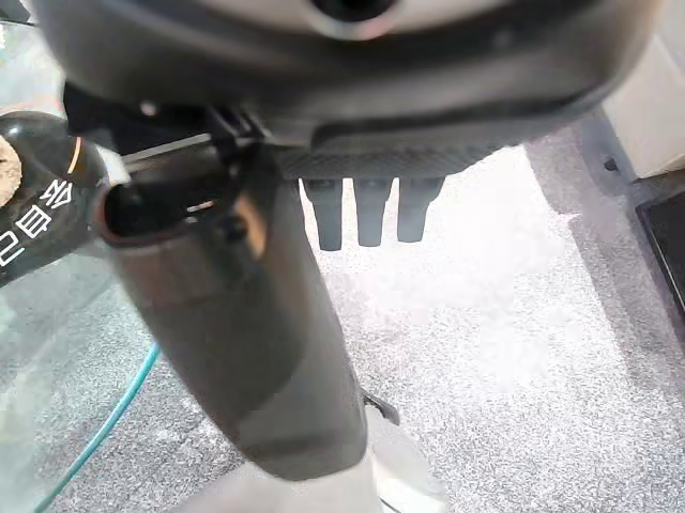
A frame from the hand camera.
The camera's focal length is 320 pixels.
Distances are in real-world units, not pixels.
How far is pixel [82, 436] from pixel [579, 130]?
109.9 cm

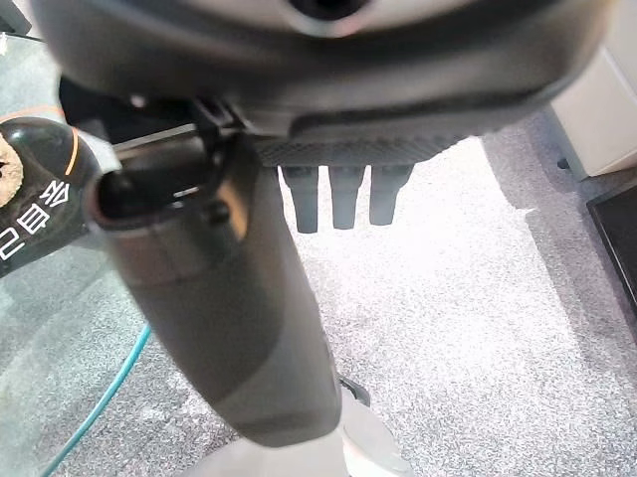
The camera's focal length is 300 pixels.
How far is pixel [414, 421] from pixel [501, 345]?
21.9 cm

